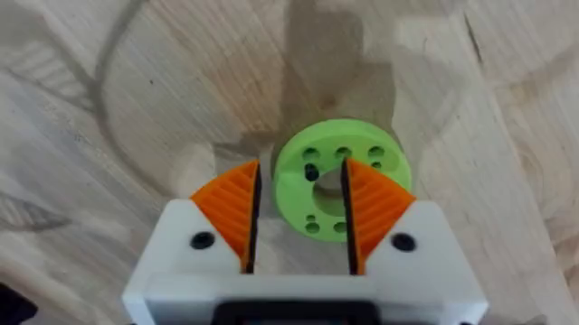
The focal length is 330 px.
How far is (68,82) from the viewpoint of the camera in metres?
0.20

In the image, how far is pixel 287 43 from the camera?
0.18m

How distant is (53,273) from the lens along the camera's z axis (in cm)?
28.0

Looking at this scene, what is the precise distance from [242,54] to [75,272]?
0.24 meters

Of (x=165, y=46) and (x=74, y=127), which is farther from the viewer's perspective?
(x=74, y=127)

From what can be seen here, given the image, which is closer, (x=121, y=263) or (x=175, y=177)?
(x=175, y=177)

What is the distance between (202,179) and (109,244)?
10.3 cm

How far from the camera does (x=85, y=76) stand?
19.5 cm

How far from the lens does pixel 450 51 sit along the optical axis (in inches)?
7.30

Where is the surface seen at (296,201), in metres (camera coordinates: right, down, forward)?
(0.002, 0.028, 0.213)

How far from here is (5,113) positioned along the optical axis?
20.7cm

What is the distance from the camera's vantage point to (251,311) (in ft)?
0.35

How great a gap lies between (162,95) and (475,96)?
0.617 feet

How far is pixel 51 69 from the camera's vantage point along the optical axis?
193mm

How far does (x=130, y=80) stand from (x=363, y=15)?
0.454 ft

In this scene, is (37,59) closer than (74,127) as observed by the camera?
Yes

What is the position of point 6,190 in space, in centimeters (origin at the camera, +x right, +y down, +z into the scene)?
(-20.5, 2.4, 23.7)
